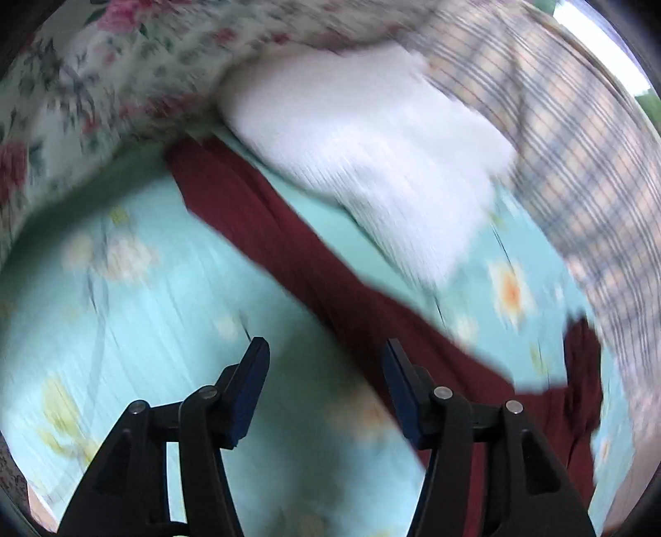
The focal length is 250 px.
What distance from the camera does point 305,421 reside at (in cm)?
15.5

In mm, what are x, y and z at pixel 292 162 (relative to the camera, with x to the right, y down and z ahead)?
(-31, -107, 220)

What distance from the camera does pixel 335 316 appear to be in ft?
0.635

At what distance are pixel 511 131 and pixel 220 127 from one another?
0.427 metres

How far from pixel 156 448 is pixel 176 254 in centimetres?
15.5

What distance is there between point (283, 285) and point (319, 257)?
0.036 m

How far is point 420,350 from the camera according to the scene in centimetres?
19.0

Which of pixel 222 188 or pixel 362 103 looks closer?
pixel 222 188

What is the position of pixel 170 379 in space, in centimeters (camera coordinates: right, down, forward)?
(-10.3, 6.7, 13.7)

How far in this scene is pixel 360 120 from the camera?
222 mm

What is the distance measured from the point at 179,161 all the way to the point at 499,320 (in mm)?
393

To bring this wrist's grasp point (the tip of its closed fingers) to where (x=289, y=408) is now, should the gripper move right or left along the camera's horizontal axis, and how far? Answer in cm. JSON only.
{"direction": "left", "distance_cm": 2.5}

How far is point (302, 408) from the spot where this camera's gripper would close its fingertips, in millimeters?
64

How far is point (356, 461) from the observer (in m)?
0.150

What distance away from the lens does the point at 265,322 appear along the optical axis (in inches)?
7.13

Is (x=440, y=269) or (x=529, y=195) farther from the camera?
(x=529, y=195)

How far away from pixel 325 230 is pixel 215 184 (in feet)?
0.368

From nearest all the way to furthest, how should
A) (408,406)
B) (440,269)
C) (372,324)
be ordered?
(408,406)
(372,324)
(440,269)

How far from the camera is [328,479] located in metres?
0.138

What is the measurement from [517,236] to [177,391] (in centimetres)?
47.0

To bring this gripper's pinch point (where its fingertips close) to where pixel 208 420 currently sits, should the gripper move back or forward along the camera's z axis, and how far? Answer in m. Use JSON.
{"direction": "back", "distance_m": 0.068}

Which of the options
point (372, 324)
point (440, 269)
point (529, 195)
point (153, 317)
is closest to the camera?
point (153, 317)

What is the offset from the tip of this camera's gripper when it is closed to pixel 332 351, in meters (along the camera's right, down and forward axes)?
(0.005, 0.021, 0.057)

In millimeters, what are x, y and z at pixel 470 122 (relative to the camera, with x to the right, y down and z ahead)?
(218, -234, 289)

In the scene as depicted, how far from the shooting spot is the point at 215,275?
0.601ft

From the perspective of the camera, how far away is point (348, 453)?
0.151 m
